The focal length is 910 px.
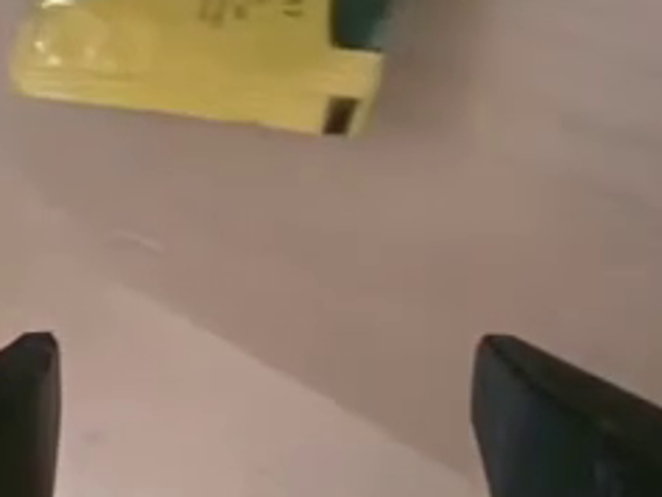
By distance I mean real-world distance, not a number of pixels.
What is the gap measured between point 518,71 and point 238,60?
0.127 feet

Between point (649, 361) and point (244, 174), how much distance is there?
0.220 feet

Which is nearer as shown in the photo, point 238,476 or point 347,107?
point 347,107

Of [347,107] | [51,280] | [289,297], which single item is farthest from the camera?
[51,280]

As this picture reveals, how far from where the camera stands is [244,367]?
156 millimetres

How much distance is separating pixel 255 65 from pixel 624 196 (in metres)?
0.052

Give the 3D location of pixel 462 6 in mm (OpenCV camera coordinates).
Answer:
(18, -34, 130)

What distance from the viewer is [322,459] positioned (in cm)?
15.1

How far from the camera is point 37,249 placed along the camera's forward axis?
177mm

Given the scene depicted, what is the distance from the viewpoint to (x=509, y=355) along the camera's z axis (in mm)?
104

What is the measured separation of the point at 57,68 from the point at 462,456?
0.091 meters

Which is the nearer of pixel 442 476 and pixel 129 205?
pixel 442 476

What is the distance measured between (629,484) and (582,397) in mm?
13

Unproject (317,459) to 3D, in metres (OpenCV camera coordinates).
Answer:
(-0.003, 0.035, 0.151)

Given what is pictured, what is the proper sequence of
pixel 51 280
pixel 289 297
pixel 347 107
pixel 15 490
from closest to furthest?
pixel 15 490
pixel 347 107
pixel 289 297
pixel 51 280

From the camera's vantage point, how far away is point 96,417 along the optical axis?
0.573 ft

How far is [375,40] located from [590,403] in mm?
56

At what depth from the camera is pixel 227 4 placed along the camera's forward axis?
0.132 meters

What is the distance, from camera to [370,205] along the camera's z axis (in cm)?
14.1

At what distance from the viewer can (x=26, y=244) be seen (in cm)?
17.8

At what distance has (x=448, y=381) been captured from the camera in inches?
5.45

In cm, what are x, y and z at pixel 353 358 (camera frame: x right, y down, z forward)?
(0.3, 1.7, 14.6)

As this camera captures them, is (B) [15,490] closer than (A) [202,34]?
Yes
